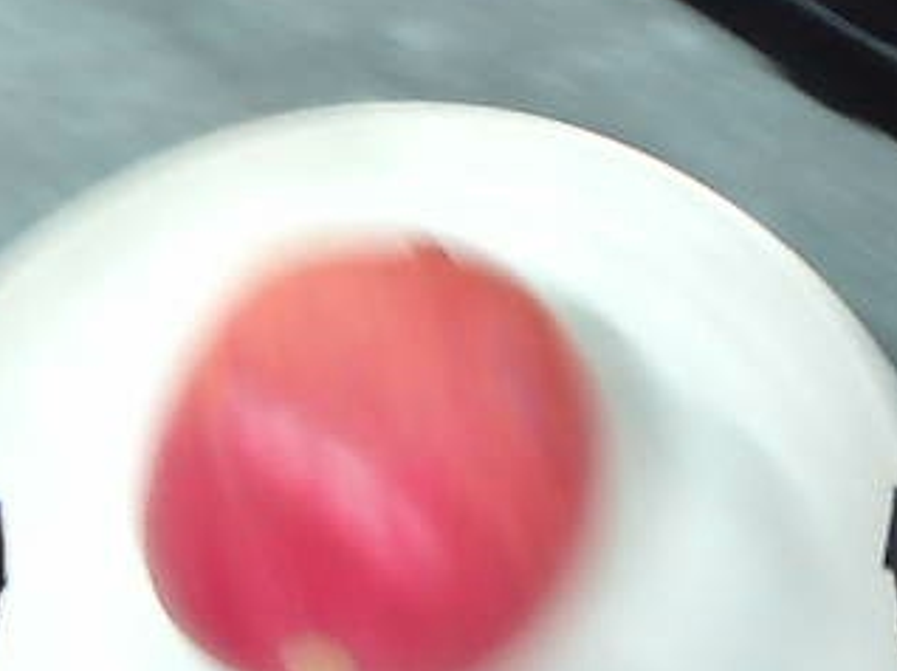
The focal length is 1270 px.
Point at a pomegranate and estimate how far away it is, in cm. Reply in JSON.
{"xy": [368, 500], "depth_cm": 18.6}
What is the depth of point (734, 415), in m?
0.25
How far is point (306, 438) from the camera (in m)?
0.19
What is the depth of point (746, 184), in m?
0.28
